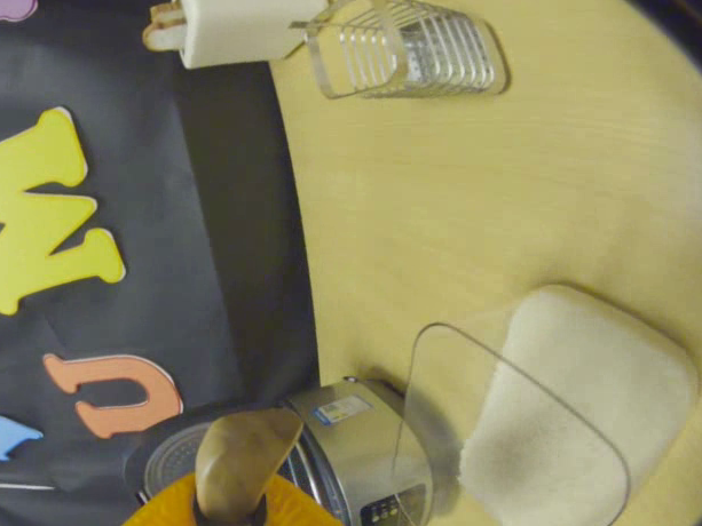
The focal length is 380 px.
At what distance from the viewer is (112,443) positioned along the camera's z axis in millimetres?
726

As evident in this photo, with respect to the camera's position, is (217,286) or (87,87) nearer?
(87,87)

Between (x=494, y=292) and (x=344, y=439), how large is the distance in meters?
0.228

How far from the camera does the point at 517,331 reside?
0.306 m

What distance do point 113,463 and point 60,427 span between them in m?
0.223

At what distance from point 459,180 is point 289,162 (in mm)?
409

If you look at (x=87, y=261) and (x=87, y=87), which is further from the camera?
(x=87, y=261)

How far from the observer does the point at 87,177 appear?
0.490 meters

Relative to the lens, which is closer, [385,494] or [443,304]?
[385,494]

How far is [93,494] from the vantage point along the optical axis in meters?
0.695

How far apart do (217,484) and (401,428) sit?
33.4 centimetres

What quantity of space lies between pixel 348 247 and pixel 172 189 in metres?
0.308

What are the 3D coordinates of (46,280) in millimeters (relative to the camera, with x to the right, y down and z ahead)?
(-525, 10, 509)

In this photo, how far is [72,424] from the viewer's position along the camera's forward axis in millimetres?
646

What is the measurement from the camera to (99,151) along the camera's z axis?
19.05 inches

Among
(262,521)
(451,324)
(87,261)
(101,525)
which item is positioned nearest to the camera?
(262,521)

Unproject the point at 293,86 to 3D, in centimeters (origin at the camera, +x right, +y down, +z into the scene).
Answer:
(-6.0, -31.2, 52.6)

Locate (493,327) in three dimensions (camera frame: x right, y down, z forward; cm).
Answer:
(14.1, 6.1, 34.6)

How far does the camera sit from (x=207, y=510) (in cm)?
8.4

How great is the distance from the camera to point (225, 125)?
23.04 inches

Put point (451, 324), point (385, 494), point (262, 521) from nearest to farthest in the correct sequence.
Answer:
1. point (262, 521)
2. point (385, 494)
3. point (451, 324)

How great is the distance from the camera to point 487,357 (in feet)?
1.151

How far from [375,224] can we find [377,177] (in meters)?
0.071
